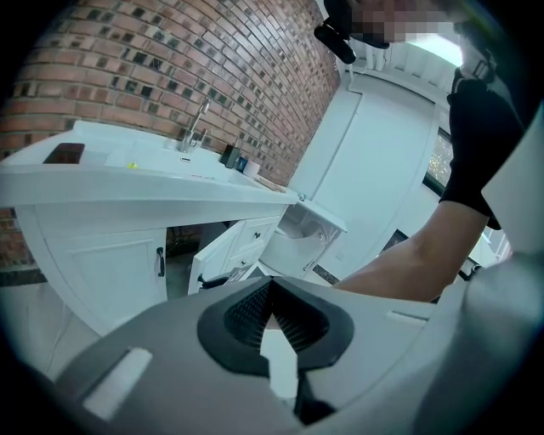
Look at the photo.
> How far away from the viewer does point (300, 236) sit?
about 117.4 cm
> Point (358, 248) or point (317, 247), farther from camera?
point (358, 248)
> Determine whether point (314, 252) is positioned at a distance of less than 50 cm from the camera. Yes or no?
no
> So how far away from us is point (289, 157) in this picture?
about 135.5 cm
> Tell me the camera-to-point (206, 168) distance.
about 59.6 cm
